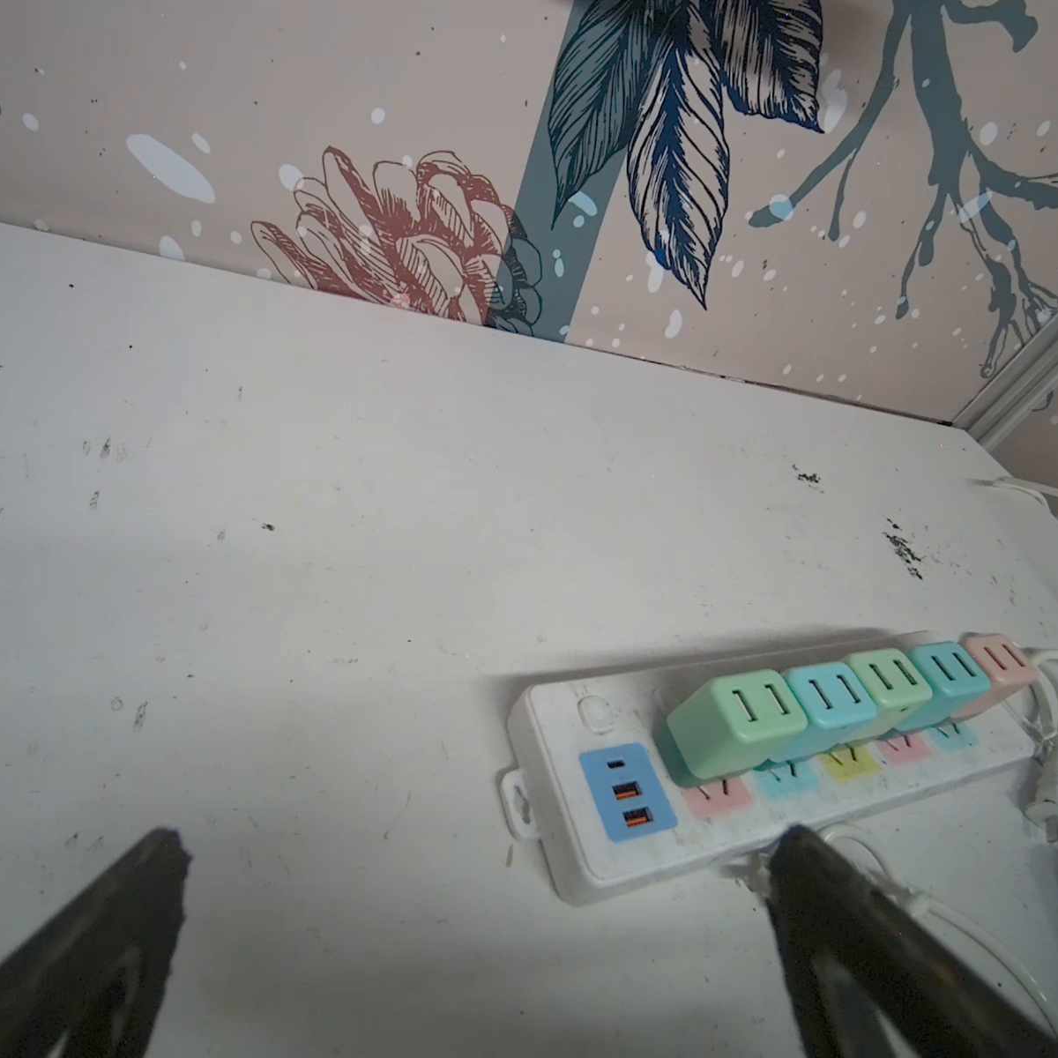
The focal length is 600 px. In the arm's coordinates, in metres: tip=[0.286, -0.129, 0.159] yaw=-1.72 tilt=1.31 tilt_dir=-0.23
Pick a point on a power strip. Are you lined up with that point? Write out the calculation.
Power strip: pixel (580, 725)
Spot straight below the gripper: (333, 1040)
Offset right in the picture ≈ 0.086 m
Offset up in the picture ≈ 0.098 m
Picture right, in the arm's axes = (cos(yaw), sin(yaw)) = (cos(-1.72), sin(-1.72)) = (-0.149, -0.989)
Picture up, in the arm's axes = (-sin(yaw), cos(yaw)) = (0.989, -0.149)
Move = offset right × picture right + offset up × picture up = 0.086 × (-0.149, -0.989) + 0.098 × (0.989, -0.149) = (0.084, -0.100) m
Target = tip + move = (0.286, -0.129) + (0.084, -0.100) = (0.370, -0.229) m
Length of the move = √(0.084² + (-0.100)²) = 0.131 m
Lined up (within 0.02 m)? 0.131 ≥ 0.02, so no
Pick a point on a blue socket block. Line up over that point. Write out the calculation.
Blue socket block: pixel (633, 806)
Spot straight below the gripper: (333, 1040)
Offset right in the picture ≈ 0.105 m
Offset up in the picture ≈ 0.067 m
Picture right, in the arm's axes = (cos(yaw), sin(yaw)) = (cos(-1.72), sin(-1.72)) = (-0.149, -0.989)
Picture up, in the arm's axes = (-sin(yaw), cos(yaw)) = (0.989, -0.149)
Move = offset right × picture right + offset up × picture up = 0.105 × (-0.149, -0.989) + 0.067 × (0.989, -0.149) = (0.051, -0.114) m
Target = tip + move = (0.286, -0.129) + (0.051, -0.114) = (0.337, -0.243) m
Length of the move = √(0.051² + (-0.114)²) = 0.125 m
Lined up to begin with (within 0.02 m)? 0.125 ≥ 0.02, so no
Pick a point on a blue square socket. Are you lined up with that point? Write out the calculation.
Blue square socket: pixel (957, 681)
Spot straight below the gripper: (333, 1040)
Offset right in the picture ≈ 0.260 m
Offset up in the picture ≈ 0.119 m
Picture right, in the arm's axes = (cos(yaw), sin(yaw)) = (cos(-1.72), sin(-1.72)) = (-0.149, -0.989)
Picture up, in the arm's axes = (-sin(yaw), cos(yaw)) = (0.989, -0.149)
Move = offset right × picture right + offset up × picture up = 0.260 × (-0.149, -0.989) + 0.119 × (0.989, -0.149) = (0.079, -0.275) m
Target = tip + move = (0.286, -0.129) + (0.079, -0.275) = (0.365, -0.404) m
Length of the move = √(0.079² + (-0.275)²) = 0.286 m
Lined up (within 0.02 m)? 0.286 ≥ 0.02, so no
